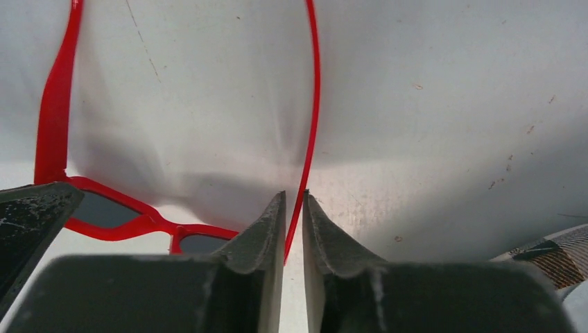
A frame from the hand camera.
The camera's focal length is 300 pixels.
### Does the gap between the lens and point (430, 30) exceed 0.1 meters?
yes

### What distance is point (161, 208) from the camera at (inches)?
7.6 inches

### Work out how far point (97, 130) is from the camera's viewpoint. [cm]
17.7 centimeters

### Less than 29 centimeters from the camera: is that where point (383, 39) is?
yes

